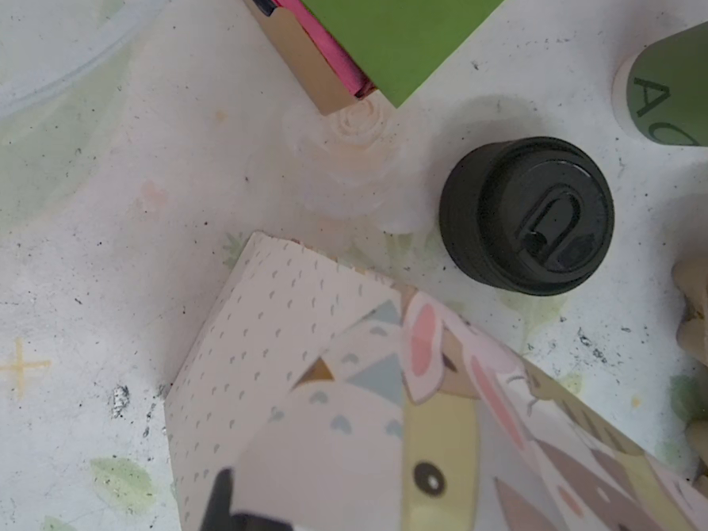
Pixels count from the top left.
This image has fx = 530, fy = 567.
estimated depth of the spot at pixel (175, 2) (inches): 11.3
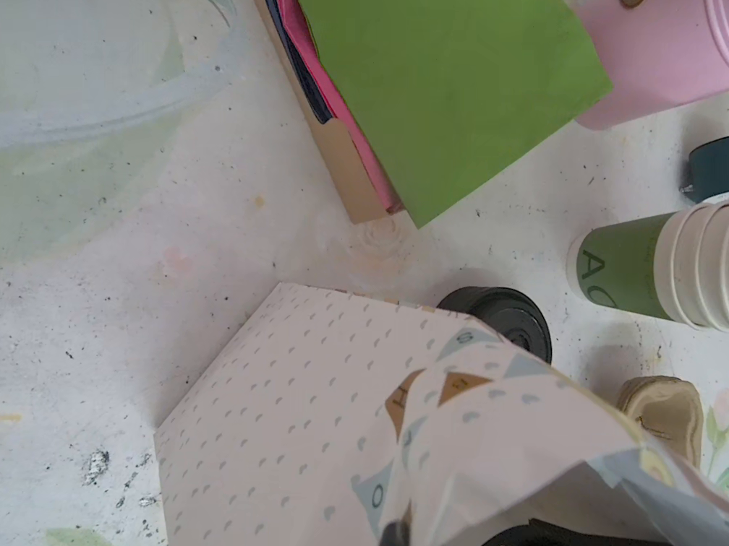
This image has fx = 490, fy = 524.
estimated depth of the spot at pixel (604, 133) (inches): 17.4
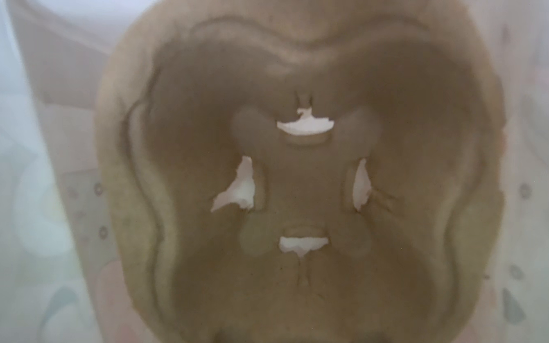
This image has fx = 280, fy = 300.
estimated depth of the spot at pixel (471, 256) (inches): 3.0
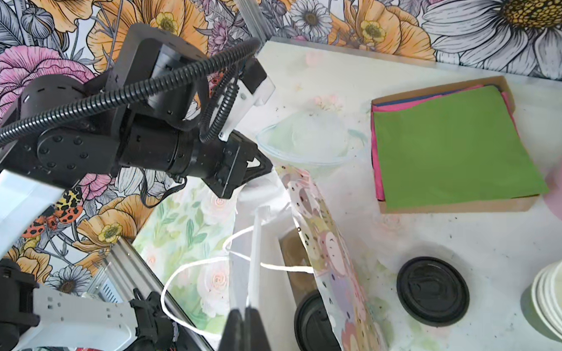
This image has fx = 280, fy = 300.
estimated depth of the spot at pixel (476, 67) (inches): 24.7
